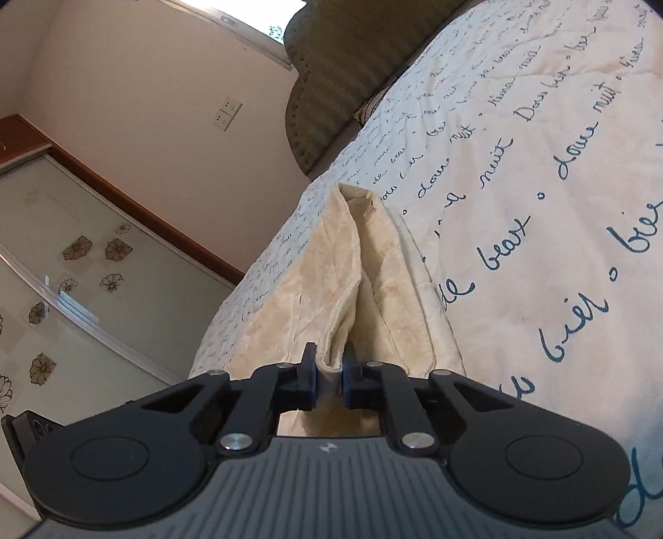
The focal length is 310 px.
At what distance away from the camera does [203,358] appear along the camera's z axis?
29.84 inches

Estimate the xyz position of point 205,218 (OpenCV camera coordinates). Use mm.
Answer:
(-738, -368, 1716)

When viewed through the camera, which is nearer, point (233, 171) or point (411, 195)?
point (411, 195)

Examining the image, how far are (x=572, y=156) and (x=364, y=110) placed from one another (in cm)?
135.3

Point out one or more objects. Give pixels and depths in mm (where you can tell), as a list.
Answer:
- pants (315, 286)
- quilt (539, 186): 140 mm

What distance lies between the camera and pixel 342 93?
1.300 metres

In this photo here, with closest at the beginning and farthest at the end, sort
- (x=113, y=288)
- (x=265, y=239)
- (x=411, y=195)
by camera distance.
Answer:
(x=411, y=195)
(x=113, y=288)
(x=265, y=239)

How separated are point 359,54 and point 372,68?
98 millimetres

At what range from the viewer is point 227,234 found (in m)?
1.774

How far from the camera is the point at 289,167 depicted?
5.093ft

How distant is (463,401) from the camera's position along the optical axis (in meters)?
0.070

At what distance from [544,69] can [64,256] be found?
1.767 metres

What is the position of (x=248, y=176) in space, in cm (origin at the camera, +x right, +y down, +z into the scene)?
(-44.2, -56.5, 157.9)

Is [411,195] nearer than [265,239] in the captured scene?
Yes

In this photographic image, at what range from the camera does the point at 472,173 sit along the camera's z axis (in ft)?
0.676

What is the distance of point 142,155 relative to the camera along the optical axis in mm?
1488

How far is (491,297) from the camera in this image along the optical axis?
137 millimetres

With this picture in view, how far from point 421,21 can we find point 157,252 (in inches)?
74.70
